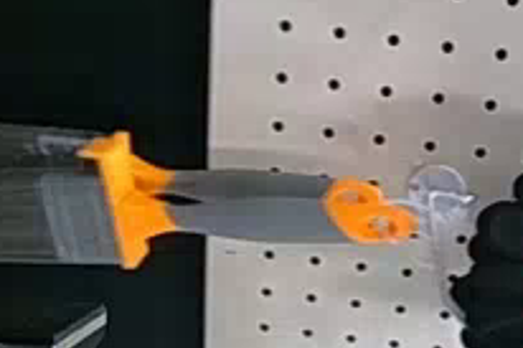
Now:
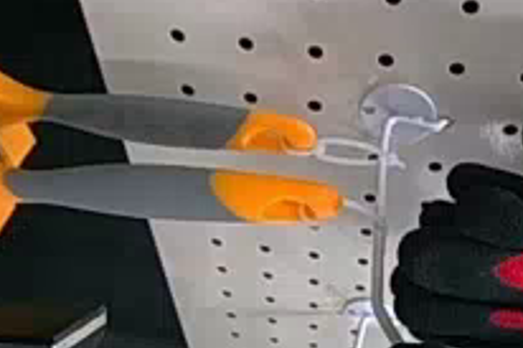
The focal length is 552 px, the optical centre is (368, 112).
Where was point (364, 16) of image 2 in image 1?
[418, 112]
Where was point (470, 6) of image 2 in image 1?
[490, 104]
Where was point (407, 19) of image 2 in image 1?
[447, 114]
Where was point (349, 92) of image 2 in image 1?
[400, 173]
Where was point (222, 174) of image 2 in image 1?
[331, 203]
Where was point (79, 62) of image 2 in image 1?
[183, 154]
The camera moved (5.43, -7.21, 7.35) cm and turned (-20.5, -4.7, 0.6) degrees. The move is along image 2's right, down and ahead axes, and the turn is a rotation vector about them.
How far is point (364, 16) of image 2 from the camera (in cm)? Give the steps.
Match in image 1: (418, 112)
Lens distortion: small
Corrected for the turn = (418, 112) rotated by (20.5, 4.7, -0.6) degrees = (469, -97)
Parallax in y = -97 − 16 = -113 px
Pixels from centre = -97 − 112 = -209 px
Depth = (focal length × move down − pixels from centre × move ahead) ÷ parallax = (552 × (-7.21) − (-209) × 7.35) ÷ (-113) = (-3979.92 − (-1536.15)) ÷ (-113) = -2443.77 ÷ (-113) = 21.6 cm
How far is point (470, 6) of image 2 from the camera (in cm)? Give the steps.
Match in image 1: (490, 104)
Lens distortion: small
Corrected for the turn = (490, 104) rotated by (20.5, 4.7, -0.6) degrees = (549, -108)
Parallax in y = -108 − 6 = -114 px
Pixels from centre = -108 − 112 = -220 px
Depth = (focal length × move down − pixels from centre × move ahead) ÷ parallax = (552 × (-7.21) − (-220) × 7.35) ÷ (-114) = (-3979.92 − (-1617)) ÷ (-114) = -2362.92 ÷ (-114) = 20.7 cm
